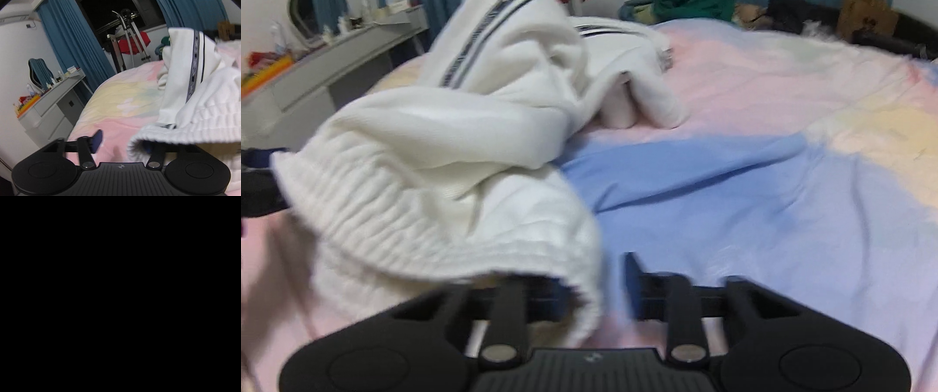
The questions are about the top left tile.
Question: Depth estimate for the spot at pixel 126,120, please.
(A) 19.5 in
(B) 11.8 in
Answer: (B) 11.8 in

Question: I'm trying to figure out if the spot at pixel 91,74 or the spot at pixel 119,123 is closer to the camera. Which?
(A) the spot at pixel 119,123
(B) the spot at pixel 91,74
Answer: (A) the spot at pixel 119,123

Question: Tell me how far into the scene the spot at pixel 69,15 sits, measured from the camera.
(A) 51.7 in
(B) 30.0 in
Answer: (A) 51.7 in

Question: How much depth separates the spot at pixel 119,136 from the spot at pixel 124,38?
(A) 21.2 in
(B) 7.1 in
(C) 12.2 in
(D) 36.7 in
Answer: (D) 36.7 in

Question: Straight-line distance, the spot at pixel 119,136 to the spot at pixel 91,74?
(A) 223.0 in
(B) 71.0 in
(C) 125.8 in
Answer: (B) 71.0 in

